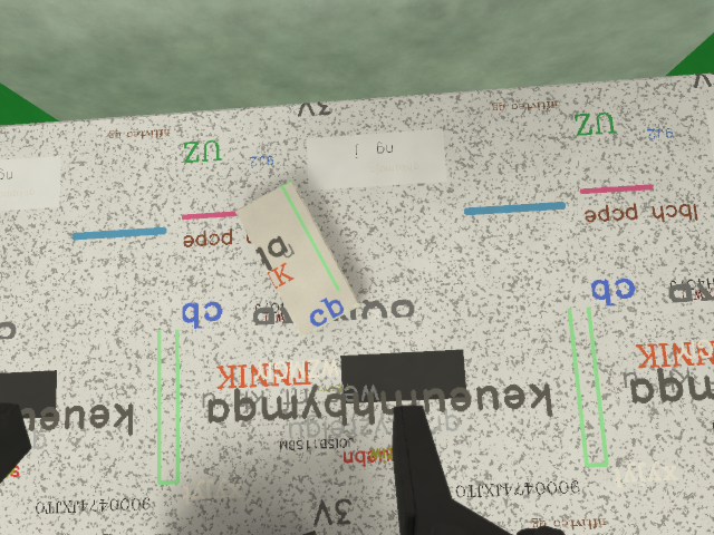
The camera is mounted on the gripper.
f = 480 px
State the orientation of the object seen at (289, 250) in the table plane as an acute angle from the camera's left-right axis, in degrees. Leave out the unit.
61
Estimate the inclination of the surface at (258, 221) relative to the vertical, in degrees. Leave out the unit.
90
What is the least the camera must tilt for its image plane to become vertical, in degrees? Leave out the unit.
82
